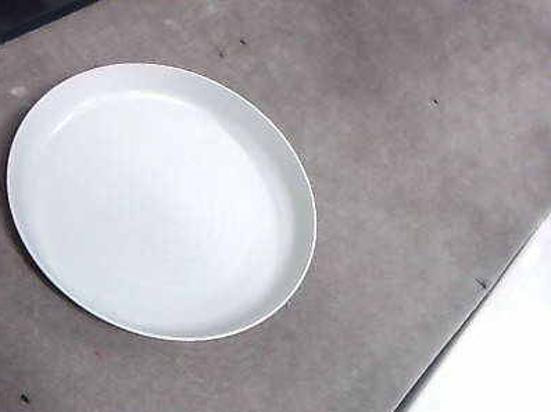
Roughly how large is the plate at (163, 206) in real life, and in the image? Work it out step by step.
Physical span: about 18.8 cm
Edge pixels: (18, 130), (305, 273)
Span in the image = sqrt((305 - 18)^2 + (273 - 130)^2) = 321 px
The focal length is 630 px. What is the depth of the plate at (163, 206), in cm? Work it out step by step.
Depth = focal length * physical span / span in the image = 630 * 18.8 / 321 = 36.9 cm
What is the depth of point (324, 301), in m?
0.406
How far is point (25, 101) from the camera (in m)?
0.385
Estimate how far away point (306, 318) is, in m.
0.396
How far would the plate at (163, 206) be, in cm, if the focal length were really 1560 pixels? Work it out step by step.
Depth = focal length * physical span / span in the image = 1560 * 18.8 / 321 = 91.4 cm
